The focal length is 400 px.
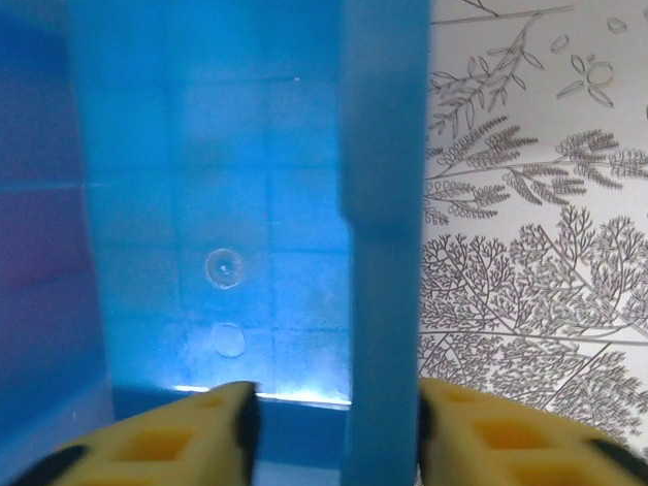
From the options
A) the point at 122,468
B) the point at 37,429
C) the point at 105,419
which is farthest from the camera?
the point at 105,419

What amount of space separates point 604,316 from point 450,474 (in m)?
0.124

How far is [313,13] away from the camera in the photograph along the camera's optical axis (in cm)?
14.9

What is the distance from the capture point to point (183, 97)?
0.164 m

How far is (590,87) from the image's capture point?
5.50 inches

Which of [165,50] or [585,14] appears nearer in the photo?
[585,14]

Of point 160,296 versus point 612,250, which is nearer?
point 612,250

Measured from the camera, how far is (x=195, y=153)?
168mm

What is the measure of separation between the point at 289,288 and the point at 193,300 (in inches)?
1.77

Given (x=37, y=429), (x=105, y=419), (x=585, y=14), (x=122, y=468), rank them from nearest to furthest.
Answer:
(x=122, y=468)
(x=585, y=14)
(x=37, y=429)
(x=105, y=419)

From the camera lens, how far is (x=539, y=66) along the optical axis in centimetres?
14.1

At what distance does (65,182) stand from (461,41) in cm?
16.7

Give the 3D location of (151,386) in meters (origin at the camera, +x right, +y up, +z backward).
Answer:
(-0.082, -0.068, -0.192)

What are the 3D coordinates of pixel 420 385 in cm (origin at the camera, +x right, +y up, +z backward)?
(2.0, -3.0, -8.4)

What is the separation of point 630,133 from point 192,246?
0.174 meters

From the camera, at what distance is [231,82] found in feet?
0.524

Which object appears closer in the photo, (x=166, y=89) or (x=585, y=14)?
(x=585, y=14)

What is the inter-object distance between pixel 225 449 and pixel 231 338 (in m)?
0.116

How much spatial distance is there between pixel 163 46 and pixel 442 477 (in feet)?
0.569

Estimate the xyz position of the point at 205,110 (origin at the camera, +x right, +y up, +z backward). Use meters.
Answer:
(-0.048, 0.054, -0.164)

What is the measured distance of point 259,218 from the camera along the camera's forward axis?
168 mm

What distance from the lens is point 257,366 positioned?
0.590 feet

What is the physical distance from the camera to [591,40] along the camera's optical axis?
13.7 cm
